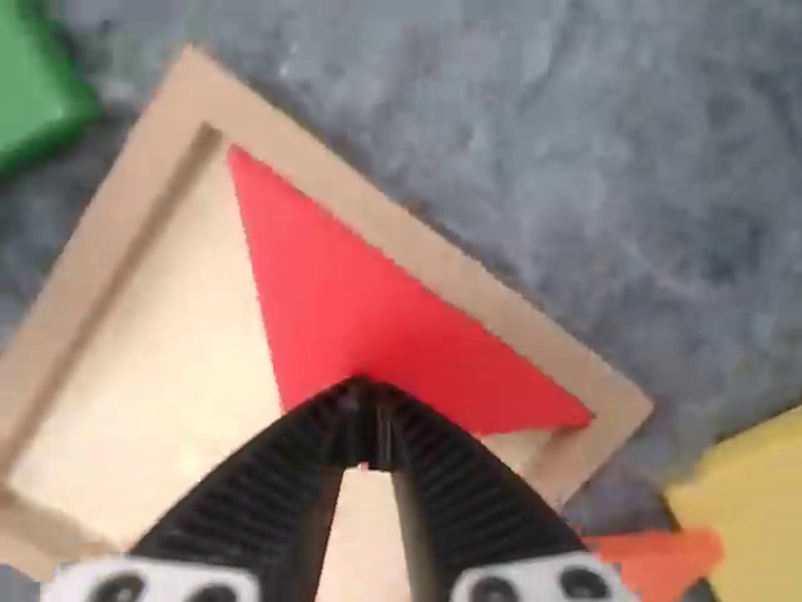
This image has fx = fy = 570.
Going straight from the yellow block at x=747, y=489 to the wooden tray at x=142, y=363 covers 5.5 inches.
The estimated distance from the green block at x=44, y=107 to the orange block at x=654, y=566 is 6.5 inches.
